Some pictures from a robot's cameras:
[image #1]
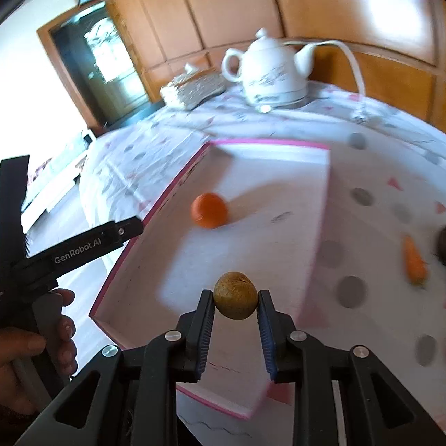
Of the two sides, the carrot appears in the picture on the right.
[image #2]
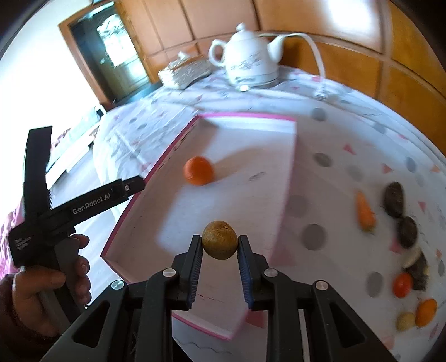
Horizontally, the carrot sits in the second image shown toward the right.
